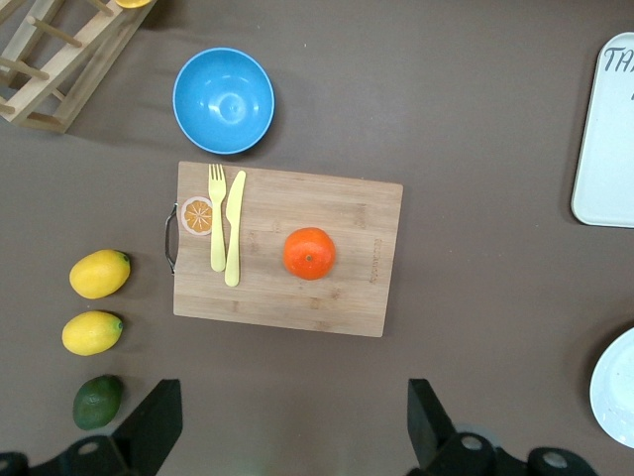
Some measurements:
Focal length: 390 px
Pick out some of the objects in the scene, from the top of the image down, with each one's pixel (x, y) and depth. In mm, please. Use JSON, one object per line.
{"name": "wooden rack", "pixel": [74, 72], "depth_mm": 547}
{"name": "blue bowl", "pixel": [223, 100], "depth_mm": 542}
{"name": "yellow fork", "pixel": [217, 181], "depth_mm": 556}
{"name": "white rectangular tray", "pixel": [603, 189], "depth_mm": 560}
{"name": "yellow knife", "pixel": [235, 197], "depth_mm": 561}
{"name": "orange tangerine", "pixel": [196, 212], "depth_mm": 566}
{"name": "wooden cutting board", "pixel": [362, 216], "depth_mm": 566}
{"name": "orange tangerine", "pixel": [309, 254], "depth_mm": 517}
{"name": "yellow lemon", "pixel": [99, 274], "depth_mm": 545}
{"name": "yellow lemon", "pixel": [91, 332], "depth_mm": 563}
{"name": "green avocado", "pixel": [97, 402], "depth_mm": 580}

